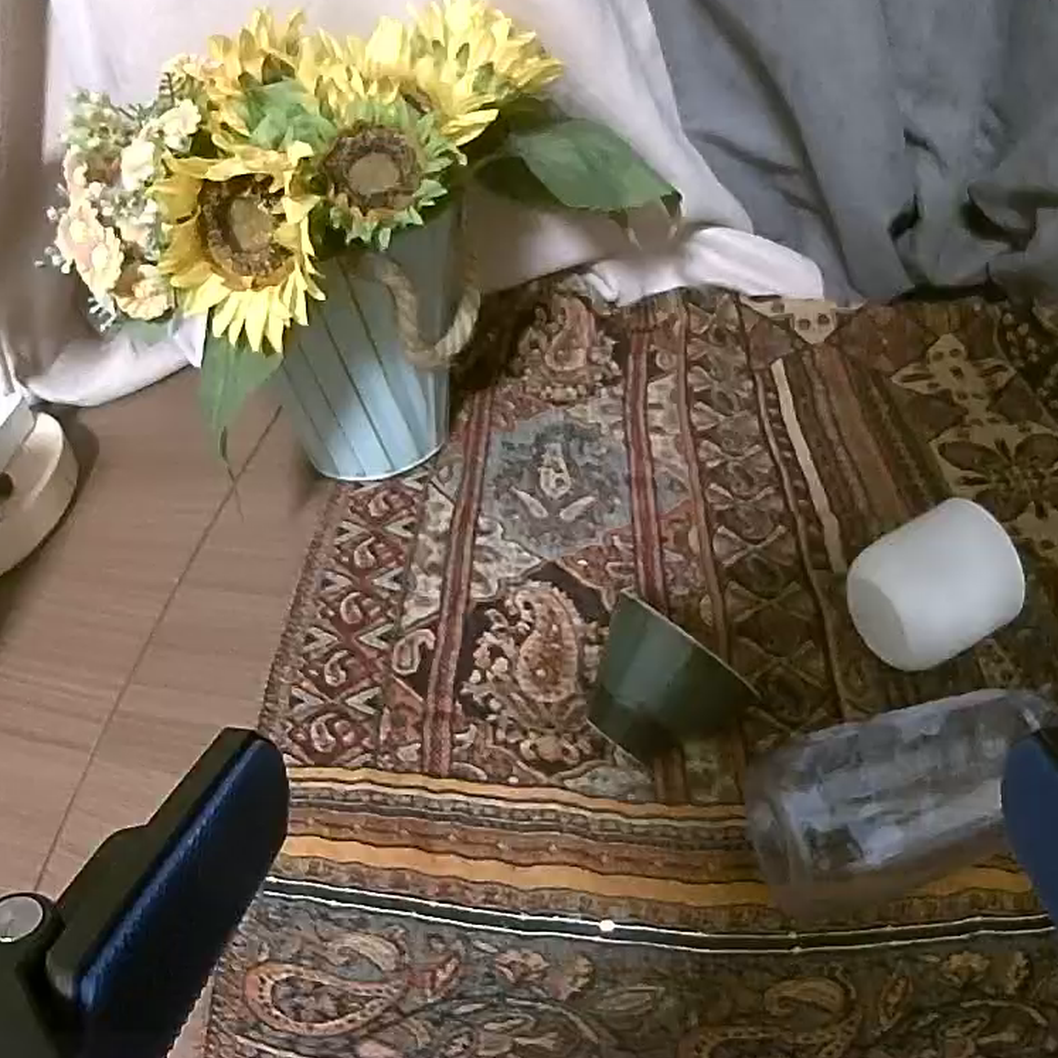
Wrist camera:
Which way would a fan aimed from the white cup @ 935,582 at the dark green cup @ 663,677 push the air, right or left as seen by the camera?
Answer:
left
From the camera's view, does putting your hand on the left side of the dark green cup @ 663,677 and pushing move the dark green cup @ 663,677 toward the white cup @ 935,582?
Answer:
yes
